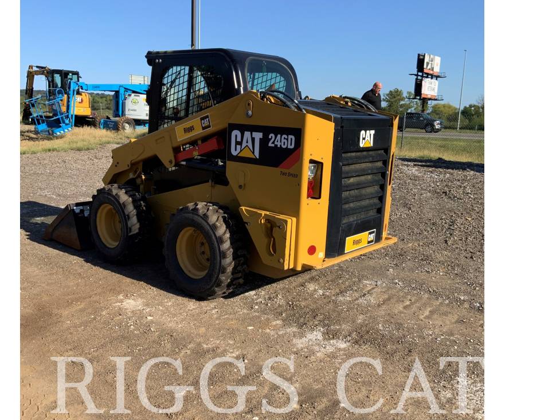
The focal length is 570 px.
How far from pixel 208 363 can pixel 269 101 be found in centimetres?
243

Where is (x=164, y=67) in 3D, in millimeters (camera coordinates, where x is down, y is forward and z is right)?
(-1702, 6803, -1387)

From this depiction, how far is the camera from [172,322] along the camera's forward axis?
5015 millimetres

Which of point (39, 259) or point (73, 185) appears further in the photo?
point (73, 185)

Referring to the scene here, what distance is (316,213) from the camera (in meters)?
5.14

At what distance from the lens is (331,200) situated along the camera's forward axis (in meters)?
5.26

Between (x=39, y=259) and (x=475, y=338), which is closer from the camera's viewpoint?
(x=475, y=338)

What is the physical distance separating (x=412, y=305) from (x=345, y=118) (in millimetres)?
1930

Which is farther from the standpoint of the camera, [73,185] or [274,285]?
[73,185]

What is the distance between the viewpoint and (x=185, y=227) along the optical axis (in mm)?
5692

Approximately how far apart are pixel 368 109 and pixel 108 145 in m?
16.8

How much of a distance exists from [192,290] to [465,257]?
3541 mm

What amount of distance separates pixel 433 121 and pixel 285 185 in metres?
33.1

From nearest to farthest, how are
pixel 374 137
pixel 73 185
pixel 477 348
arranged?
pixel 477 348
pixel 374 137
pixel 73 185

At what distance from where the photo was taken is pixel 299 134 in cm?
491

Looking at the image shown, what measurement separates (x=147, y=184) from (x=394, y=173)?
6.48 metres

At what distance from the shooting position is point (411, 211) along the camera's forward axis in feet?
30.5

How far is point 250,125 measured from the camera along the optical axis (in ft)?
17.4

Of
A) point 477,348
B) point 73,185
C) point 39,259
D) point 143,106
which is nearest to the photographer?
point 477,348

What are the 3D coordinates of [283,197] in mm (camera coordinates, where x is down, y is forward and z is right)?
(-112, 5095, 30)

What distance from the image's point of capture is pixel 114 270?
21.4 feet

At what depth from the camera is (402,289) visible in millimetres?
6046

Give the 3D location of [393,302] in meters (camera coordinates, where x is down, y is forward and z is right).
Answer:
(0.91, 5.66, 1.12)
